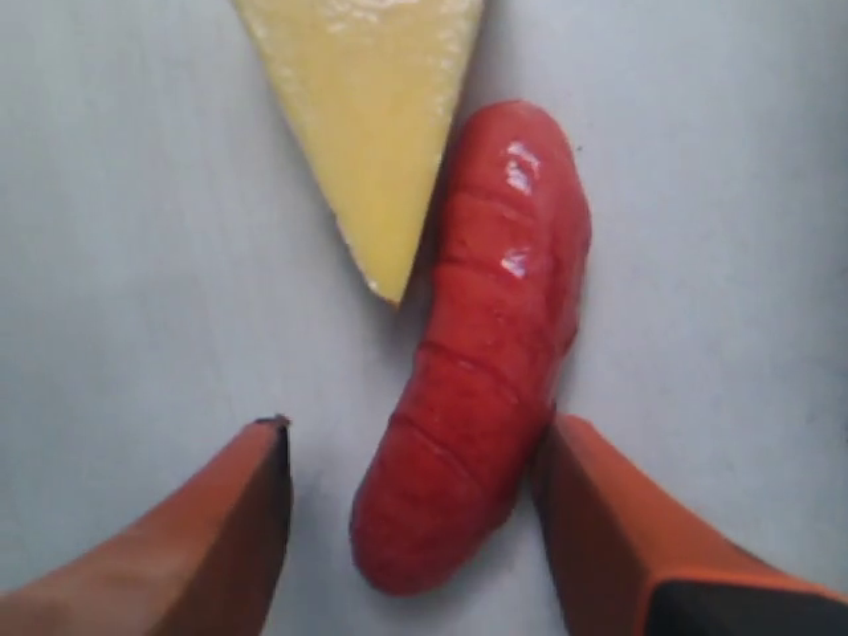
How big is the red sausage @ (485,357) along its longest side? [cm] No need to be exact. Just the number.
9
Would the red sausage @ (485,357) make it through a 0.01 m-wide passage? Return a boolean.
false
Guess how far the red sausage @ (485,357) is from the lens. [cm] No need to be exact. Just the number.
11
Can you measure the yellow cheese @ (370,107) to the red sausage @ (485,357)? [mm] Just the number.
44
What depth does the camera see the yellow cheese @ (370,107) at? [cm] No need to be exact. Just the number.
10
